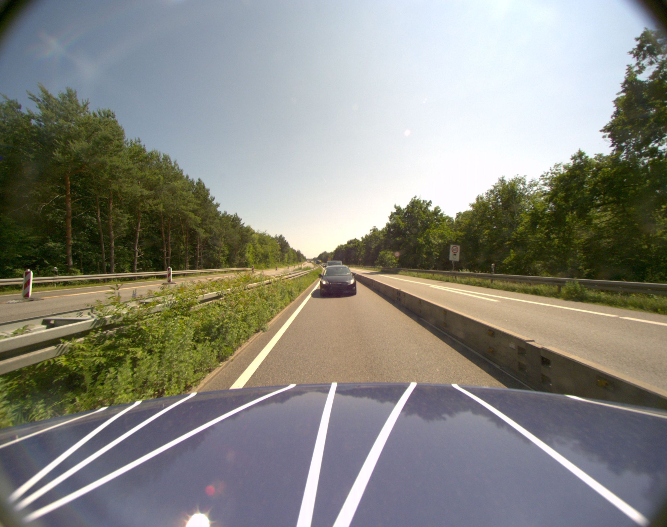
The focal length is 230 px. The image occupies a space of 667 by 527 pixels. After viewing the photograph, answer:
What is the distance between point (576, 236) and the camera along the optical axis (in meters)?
22.7

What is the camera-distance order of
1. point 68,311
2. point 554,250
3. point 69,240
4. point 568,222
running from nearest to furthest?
point 68,311, point 69,240, point 568,222, point 554,250

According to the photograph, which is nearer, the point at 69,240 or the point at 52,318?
the point at 52,318

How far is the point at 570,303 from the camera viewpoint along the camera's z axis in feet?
28.3

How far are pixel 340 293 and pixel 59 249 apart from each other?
78.9 ft

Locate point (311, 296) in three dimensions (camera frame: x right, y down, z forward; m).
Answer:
(-1.23, 1.59, 12.26)

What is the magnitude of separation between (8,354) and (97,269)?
97.1 feet

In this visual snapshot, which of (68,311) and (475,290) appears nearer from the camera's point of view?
(68,311)

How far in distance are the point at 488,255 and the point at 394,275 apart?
11.7 meters

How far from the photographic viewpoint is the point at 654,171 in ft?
49.2

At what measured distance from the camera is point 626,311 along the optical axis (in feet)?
23.2

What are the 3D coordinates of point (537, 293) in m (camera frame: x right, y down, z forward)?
(8.77, 1.19, 10.16)

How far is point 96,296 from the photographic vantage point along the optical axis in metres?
11.4

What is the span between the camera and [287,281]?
486 inches

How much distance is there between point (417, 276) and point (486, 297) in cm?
1345

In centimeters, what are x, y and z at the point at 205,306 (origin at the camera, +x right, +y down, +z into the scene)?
(-275, 85, 497)

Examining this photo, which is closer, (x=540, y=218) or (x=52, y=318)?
(x=52, y=318)

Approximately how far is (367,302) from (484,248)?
26668 millimetres

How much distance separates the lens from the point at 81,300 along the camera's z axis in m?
9.97

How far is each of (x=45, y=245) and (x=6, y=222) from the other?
476 cm

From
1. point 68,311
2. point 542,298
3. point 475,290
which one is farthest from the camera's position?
point 475,290

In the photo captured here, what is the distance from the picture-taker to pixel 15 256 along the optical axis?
14.9 metres

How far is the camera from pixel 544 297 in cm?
975
